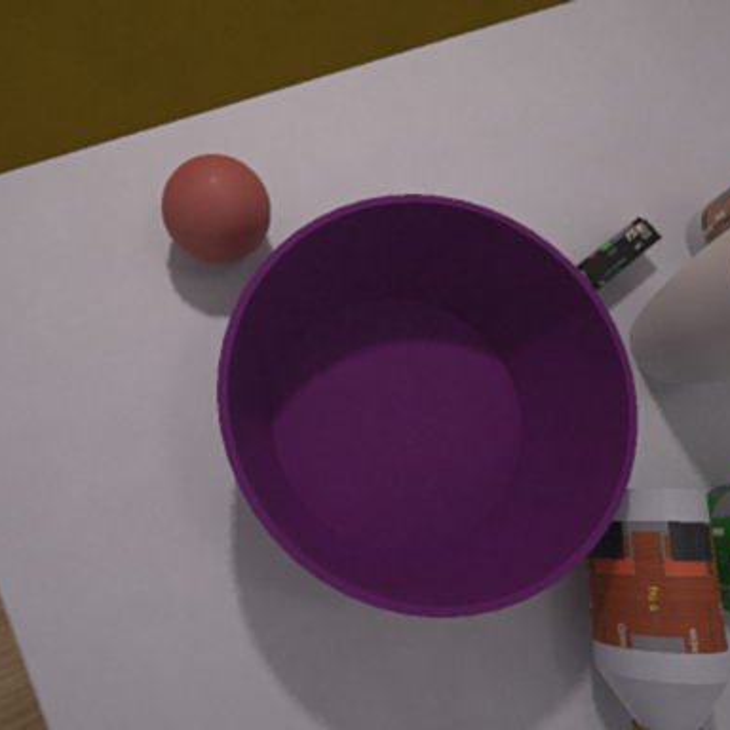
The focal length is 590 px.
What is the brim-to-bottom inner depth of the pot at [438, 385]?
2.8 in
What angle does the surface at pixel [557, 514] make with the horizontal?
77 degrees
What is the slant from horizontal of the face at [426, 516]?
0 degrees
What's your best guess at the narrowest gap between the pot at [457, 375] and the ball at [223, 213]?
1.2 in
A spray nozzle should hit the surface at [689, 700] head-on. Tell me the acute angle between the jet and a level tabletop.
54 degrees
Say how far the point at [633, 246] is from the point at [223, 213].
9.6 in
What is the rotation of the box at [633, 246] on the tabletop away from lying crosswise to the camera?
39 degrees
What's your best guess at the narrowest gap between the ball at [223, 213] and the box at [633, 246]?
7.1 in
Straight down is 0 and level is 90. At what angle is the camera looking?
19 degrees
